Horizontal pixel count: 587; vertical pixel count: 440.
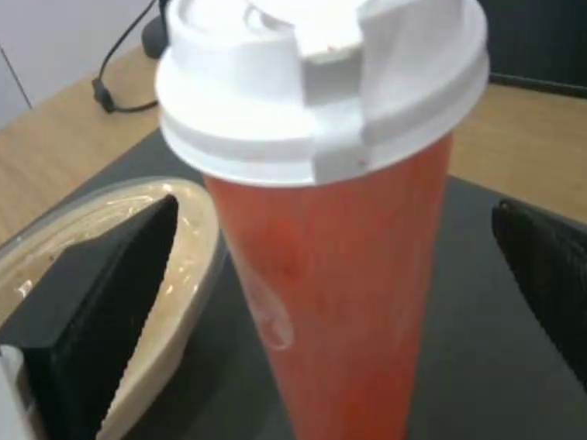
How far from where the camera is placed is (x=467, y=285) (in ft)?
0.868

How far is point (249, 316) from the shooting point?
281mm

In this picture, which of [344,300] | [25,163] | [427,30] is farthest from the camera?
[25,163]

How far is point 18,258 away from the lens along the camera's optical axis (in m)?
0.253

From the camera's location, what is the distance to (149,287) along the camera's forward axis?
0.103 m

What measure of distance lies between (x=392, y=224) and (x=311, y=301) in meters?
0.028

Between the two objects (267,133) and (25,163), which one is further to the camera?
(25,163)

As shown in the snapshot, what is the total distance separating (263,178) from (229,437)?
0.621ft

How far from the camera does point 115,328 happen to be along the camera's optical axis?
87mm

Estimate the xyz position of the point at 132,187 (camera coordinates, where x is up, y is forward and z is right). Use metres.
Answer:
(0.019, 0.280, -0.119)

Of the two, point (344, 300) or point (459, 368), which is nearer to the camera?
point (344, 300)

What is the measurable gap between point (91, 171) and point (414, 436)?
412 mm

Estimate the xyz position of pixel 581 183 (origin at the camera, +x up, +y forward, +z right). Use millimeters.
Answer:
(23, 307, 243)

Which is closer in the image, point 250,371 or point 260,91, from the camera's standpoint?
point 260,91

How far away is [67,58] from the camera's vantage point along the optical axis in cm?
99.1

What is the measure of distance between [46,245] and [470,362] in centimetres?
28.6

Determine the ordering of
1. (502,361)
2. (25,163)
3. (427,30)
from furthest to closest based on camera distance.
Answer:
(25,163)
(502,361)
(427,30)

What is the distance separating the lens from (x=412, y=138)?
7.0 cm

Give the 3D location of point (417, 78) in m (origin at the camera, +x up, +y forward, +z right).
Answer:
(0.020, 0.068, 0.023)

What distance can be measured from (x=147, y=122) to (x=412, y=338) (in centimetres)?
46.5

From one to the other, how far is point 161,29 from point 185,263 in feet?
1.719

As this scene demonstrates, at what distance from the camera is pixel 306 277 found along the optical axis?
0.096m

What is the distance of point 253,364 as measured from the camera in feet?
0.841
